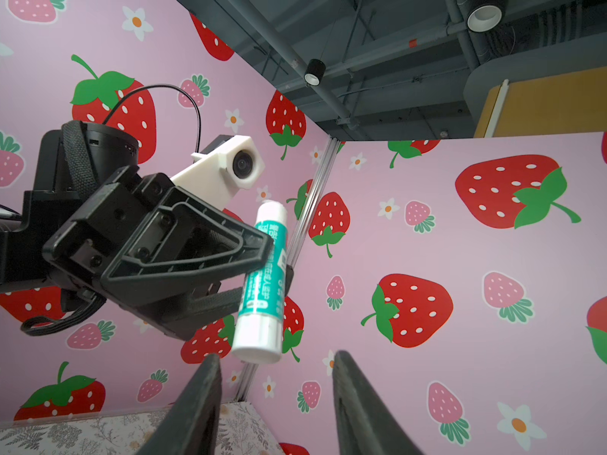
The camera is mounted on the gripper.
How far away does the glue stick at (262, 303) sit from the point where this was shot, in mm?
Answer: 107 mm
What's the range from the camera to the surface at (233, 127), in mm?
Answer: 676 mm
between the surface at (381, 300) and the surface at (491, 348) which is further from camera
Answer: The surface at (381, 300)
